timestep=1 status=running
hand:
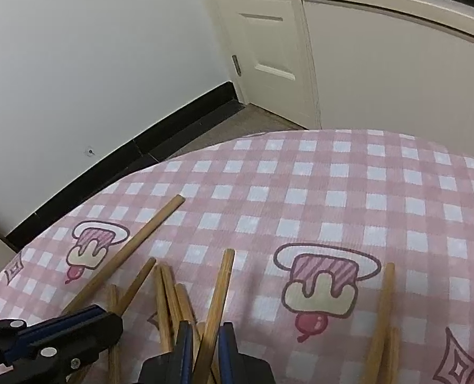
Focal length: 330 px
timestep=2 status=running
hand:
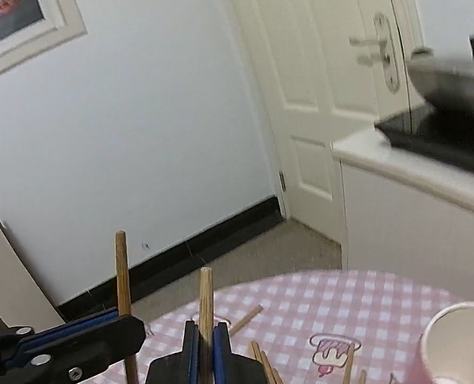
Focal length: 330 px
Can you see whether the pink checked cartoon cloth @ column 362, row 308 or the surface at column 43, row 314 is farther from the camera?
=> the surface at column 43, row 314
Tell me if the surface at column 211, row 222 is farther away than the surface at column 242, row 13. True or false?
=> true
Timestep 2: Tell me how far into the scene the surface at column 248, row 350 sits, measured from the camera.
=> 0.315 m
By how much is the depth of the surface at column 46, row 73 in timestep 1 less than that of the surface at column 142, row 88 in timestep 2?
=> 0.303 m
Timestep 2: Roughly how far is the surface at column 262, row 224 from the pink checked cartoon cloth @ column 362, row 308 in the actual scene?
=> 1.533 m
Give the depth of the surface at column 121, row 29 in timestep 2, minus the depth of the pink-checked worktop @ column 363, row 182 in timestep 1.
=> 1.096 m
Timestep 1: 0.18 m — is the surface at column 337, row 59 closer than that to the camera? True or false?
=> false
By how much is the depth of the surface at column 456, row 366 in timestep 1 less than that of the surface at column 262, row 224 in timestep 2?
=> 1.758 m
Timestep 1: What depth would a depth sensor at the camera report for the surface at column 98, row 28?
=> 1.141 m
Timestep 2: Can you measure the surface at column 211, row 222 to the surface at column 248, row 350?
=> 1.454 m
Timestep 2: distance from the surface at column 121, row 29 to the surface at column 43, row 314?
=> 1.330 m
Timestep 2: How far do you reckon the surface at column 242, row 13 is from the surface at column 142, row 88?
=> 0.596 m
